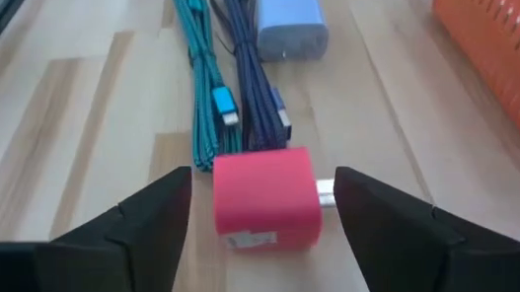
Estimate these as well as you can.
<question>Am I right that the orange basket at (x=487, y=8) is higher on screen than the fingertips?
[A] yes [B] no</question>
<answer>A</answer>
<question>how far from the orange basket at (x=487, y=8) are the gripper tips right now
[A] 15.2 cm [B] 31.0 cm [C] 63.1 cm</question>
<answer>A</answer>
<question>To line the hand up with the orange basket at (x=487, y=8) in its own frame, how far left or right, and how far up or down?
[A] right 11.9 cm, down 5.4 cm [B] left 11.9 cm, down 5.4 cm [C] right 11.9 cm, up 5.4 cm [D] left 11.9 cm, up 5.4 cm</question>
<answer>C</answer>
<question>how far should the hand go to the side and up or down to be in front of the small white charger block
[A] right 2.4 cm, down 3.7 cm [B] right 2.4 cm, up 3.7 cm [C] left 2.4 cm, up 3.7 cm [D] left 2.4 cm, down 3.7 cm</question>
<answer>B</answer>
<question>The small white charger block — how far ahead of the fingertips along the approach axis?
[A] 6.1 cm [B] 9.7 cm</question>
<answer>B</answer>
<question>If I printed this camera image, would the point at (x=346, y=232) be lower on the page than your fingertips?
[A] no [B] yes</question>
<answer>B</answer>
